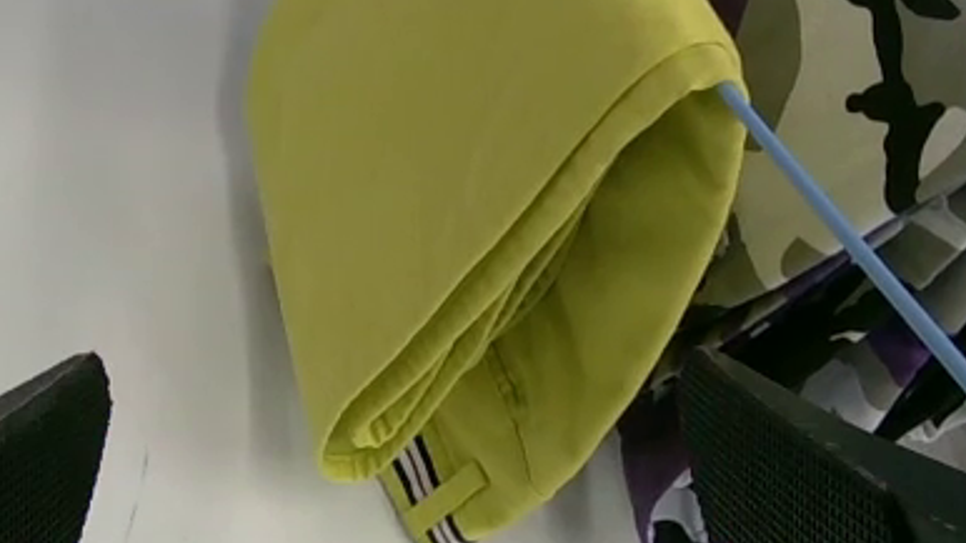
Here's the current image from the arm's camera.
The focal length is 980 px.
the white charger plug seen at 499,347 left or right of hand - Not in this picture
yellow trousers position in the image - 494,151
